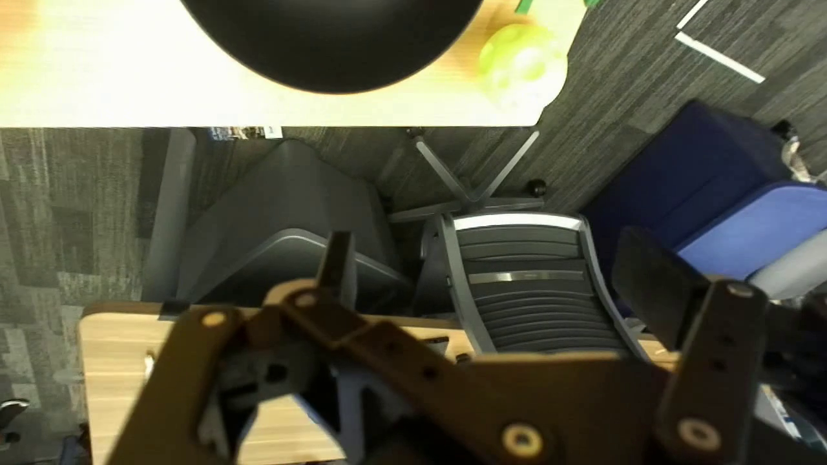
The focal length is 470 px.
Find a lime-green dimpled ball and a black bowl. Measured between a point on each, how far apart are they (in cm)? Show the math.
Lime-green dimpled ball: at (524, 63), depth ≈ 37.9 cm
Black bowl: at (369, 55), depth ≈ 33.7 cm
Offset across the image ≈ 12.0 cm
Depth offset = 37.9 - 33.7 = 4.2 cm
Distance = sqrt(offset across the image^2 + depth offset^2) = sqrt(12.0^2 + 4.2^2) = 12.7 cm
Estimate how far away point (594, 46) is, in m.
1.36
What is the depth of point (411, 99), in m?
0.40
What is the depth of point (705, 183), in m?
1.50
